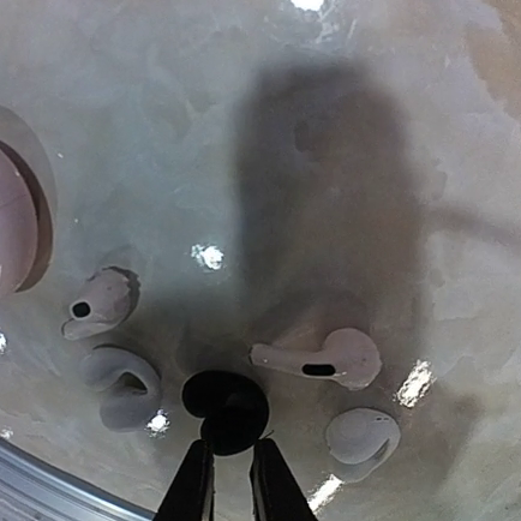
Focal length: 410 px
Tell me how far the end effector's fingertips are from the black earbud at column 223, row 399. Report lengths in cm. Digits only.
1.8
